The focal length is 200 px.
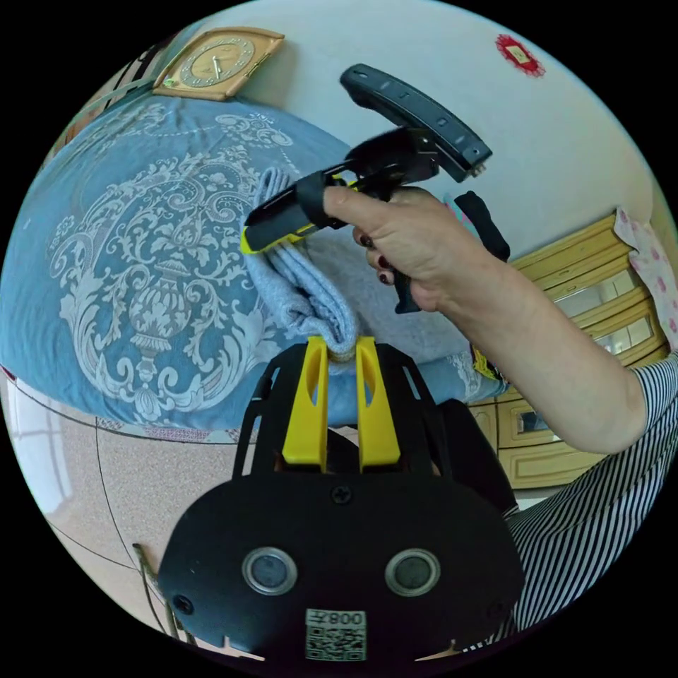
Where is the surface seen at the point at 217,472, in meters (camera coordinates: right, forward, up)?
(-0.478, 0.581, -0.489)

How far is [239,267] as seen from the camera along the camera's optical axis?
0.806 feet

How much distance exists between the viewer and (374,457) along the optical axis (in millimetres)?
63

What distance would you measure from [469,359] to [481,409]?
4.091 feet

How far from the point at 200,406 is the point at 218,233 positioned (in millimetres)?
242

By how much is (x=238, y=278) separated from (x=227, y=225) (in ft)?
0.34

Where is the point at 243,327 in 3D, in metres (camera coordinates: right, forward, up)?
(-0.120, 0.227, 0.022)

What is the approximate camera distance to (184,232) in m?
0.20

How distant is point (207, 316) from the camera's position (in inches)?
8.02

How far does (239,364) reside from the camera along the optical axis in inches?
8.21

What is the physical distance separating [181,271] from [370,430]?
275 mm

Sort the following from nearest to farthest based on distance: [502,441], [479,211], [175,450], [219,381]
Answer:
[219,381] < [175,450] < [479,211] < [502,441]

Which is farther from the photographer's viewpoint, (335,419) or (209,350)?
(335,419)

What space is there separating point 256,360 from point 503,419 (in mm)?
1969

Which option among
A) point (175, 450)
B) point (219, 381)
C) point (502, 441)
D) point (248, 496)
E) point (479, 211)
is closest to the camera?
point (248, 496)

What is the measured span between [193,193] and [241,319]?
0.25m

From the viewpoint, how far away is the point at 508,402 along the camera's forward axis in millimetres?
1309

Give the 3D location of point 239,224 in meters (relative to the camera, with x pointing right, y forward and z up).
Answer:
(-0.164, 0.260, 0.195)

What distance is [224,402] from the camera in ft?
0.62

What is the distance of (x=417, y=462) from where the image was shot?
0.06 meters

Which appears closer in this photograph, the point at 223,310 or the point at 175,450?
the point at 223,310

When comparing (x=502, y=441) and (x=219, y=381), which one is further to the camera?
(x=502, y=441)

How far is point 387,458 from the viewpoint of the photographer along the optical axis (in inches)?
2.47
